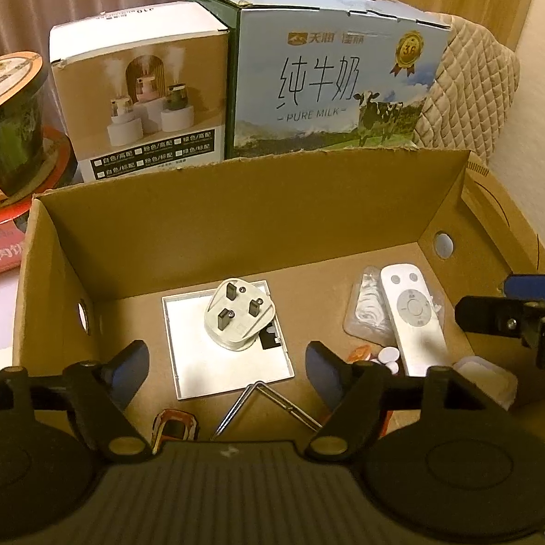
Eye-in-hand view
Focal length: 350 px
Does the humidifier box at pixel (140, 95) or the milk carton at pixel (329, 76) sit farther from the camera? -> milk carton
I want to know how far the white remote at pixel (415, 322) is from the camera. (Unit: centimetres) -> 22.8
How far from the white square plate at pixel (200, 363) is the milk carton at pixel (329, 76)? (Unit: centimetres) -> 26.9
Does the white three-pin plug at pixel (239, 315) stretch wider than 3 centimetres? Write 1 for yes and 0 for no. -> 1
